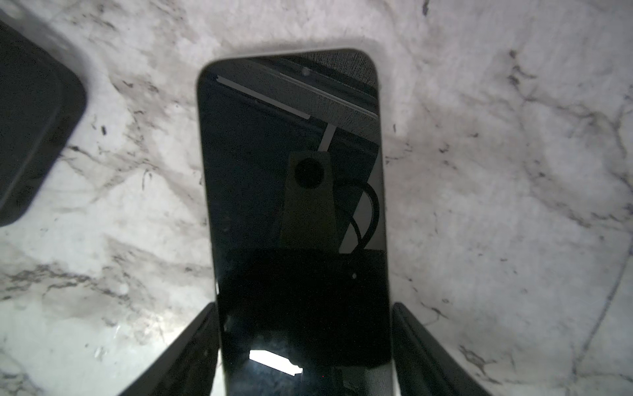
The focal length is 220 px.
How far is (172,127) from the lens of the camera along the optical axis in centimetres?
9.5

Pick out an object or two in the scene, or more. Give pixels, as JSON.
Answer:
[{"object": "phone", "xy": [294, 205]}]

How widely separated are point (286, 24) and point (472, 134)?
0.295ft

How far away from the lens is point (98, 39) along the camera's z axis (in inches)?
3.71

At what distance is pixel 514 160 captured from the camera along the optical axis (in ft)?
0.310

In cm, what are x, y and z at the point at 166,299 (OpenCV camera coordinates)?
(-6.3, 4.5, 9.8)

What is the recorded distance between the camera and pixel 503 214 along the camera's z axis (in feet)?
0.313

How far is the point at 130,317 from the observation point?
0.324 ft

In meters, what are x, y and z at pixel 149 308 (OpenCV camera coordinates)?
(-0.071, 0.049, 0.098)

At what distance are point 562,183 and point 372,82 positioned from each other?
0.093 meters

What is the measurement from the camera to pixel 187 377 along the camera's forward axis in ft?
0.227

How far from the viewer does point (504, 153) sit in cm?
9.4

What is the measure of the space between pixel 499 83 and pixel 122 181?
167mm

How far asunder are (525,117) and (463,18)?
0.047m

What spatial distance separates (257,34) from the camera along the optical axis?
9.4 centimetres
